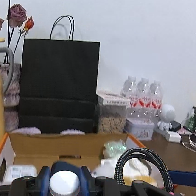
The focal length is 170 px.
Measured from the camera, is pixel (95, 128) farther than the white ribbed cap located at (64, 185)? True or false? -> True.
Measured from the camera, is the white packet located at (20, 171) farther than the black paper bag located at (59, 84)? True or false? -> False.
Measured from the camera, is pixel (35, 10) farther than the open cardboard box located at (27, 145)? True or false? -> True.
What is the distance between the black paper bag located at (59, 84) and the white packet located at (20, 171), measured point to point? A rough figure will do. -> 0.33 metres.
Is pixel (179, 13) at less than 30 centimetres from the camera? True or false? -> False.
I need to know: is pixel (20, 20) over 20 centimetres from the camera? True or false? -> True.
